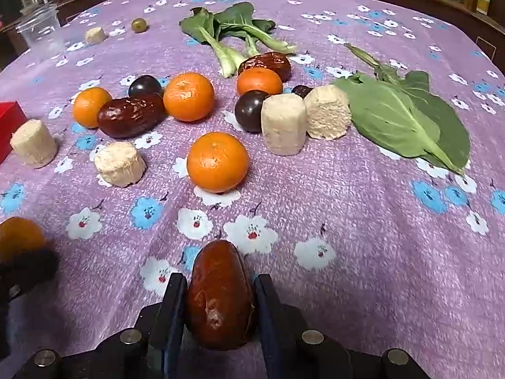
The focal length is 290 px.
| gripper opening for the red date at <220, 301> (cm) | 2.6 |
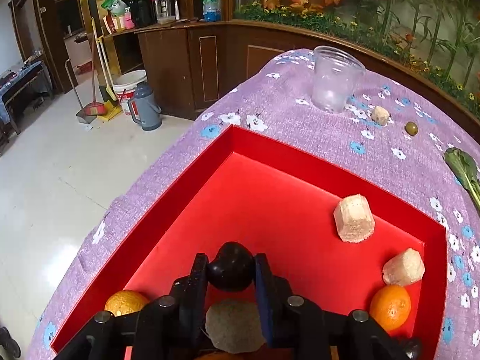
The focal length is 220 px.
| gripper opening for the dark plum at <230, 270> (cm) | 2.4 |
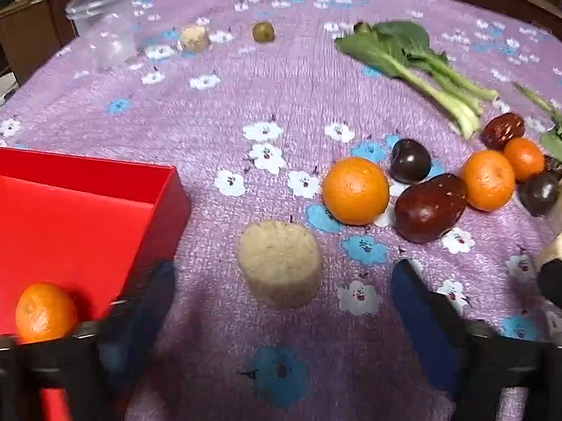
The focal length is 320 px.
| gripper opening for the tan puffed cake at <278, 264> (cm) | 3.4 |
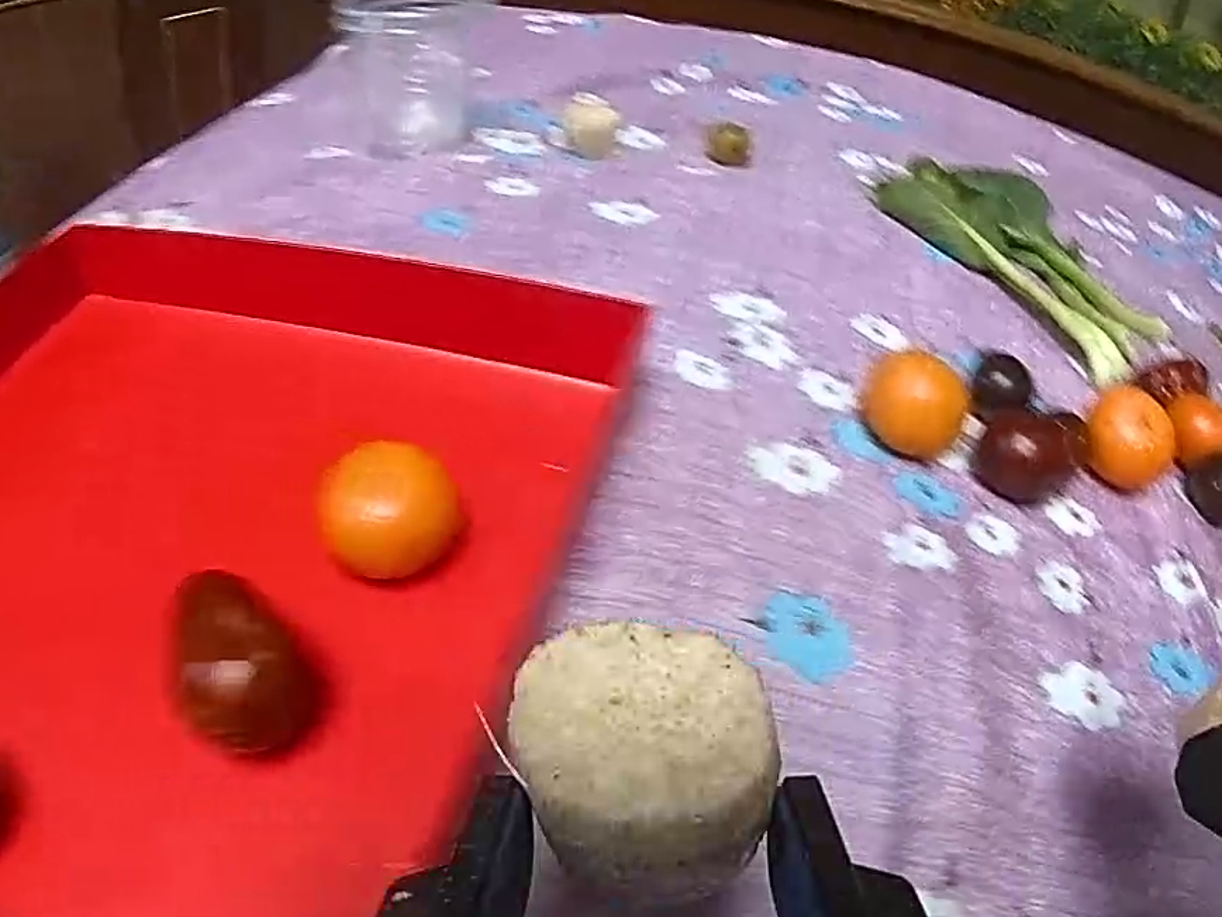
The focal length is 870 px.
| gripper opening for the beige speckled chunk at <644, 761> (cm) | 3.5 |
